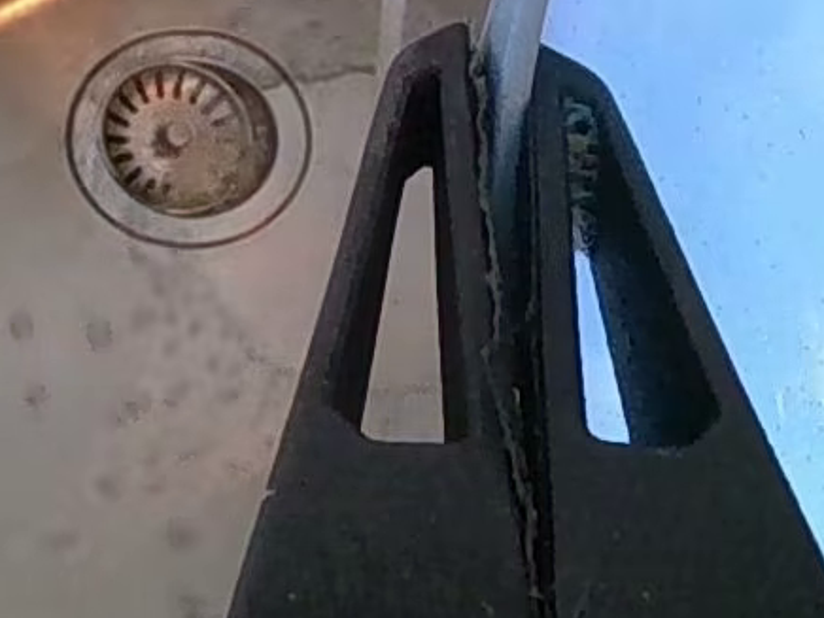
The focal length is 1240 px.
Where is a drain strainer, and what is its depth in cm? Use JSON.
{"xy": [186, 127], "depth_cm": 62.3}
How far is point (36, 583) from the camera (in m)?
0.515
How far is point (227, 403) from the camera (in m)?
0.556
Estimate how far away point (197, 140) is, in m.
0.620
